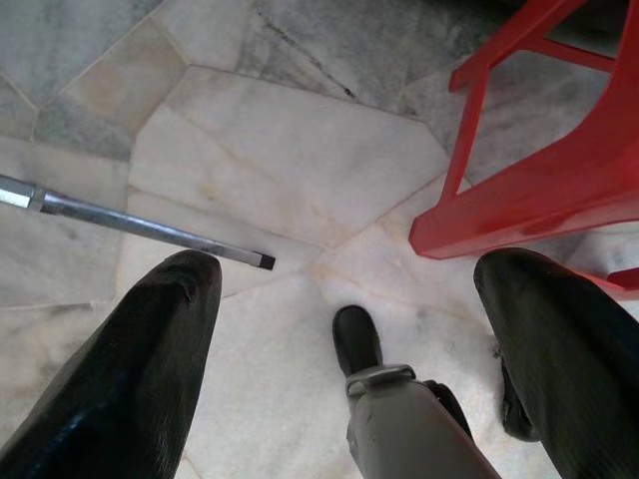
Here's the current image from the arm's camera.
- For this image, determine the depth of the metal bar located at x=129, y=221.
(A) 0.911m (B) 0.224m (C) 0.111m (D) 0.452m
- D
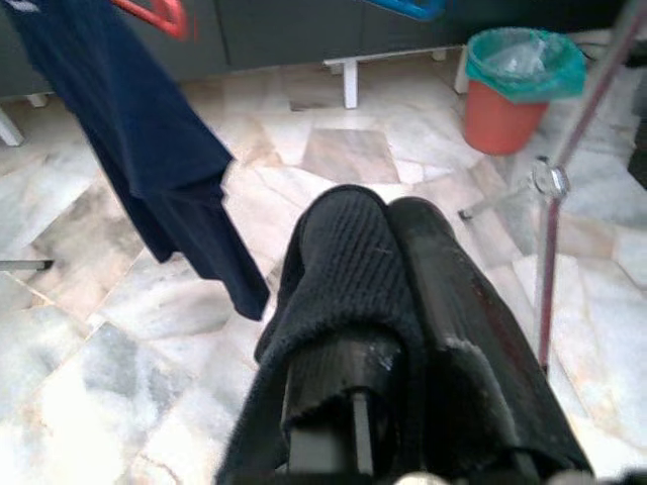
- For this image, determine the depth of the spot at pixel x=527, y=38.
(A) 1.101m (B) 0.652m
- A
